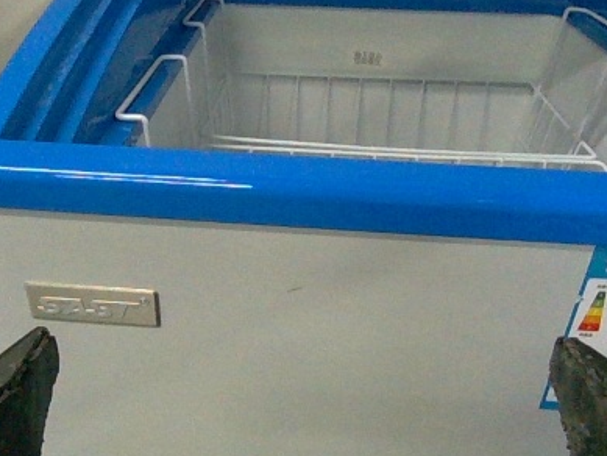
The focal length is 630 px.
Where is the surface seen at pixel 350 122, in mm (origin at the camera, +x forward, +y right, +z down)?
(811, 59, -136)

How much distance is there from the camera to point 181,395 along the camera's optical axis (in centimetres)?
34.5

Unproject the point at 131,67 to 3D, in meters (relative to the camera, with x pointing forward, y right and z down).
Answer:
(0.442, -0.125, -0.116)

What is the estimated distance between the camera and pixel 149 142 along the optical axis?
400mm

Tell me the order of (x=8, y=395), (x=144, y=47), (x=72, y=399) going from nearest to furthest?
(x=8, y=395) < (x=72, y=399) < (x=144, y=47)

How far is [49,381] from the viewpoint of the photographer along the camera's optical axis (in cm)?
9.6

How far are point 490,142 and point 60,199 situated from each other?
65.6 cm

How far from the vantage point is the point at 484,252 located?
0.959 feet

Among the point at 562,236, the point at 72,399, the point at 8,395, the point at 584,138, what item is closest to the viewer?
the point at 8,395

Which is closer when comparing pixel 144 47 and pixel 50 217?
pixel 50 217

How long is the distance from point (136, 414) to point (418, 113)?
0.571 meters

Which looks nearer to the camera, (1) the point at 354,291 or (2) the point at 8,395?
(2) the point at 8,395

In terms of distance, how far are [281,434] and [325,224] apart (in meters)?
0.143

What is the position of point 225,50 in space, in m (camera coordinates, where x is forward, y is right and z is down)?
(0.728, -0.092, -0.209)

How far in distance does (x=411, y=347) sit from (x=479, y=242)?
67 mm

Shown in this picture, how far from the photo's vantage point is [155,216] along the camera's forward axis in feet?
0.929

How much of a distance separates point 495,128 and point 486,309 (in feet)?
1.818

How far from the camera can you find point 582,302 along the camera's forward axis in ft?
1.007

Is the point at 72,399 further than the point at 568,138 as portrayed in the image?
No

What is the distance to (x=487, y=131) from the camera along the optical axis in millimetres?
817

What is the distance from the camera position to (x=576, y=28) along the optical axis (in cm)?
69.7

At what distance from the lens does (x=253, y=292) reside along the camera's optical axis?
0.306m

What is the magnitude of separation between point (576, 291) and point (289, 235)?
0.138m
